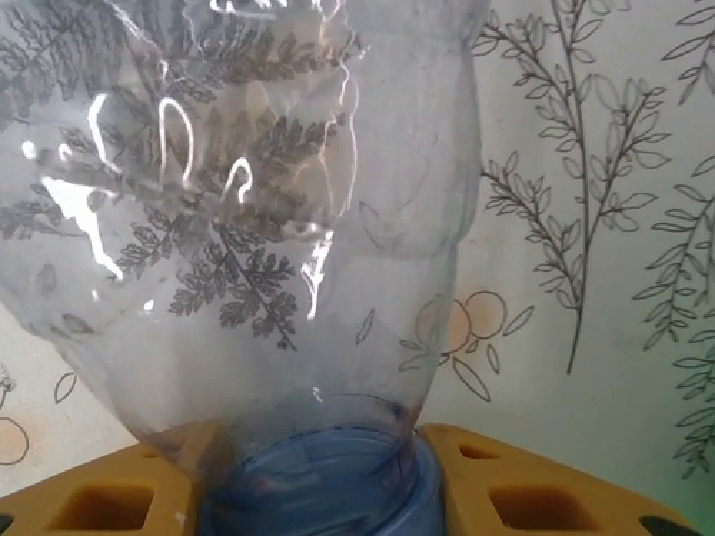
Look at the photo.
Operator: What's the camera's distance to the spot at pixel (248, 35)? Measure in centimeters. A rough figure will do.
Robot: It's 9 centimeters away.
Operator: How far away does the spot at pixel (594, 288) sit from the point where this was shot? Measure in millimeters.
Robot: 104 millimeters, roughly.
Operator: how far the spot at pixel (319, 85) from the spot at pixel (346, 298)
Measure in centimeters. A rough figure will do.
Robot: I get 4 centimeters.
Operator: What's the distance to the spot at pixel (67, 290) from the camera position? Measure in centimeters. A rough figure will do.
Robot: 9 centimeters or so.
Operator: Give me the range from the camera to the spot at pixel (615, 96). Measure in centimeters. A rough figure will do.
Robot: Looks like 10 centimeters.
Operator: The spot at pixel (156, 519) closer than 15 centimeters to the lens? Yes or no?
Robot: yes
